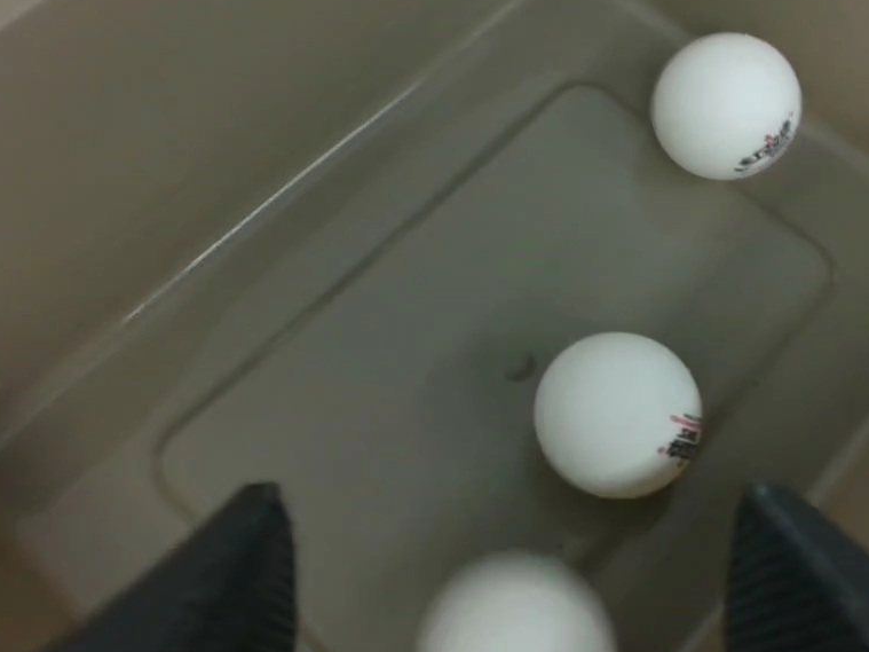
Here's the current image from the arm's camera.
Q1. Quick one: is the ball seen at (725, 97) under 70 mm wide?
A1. Yes.

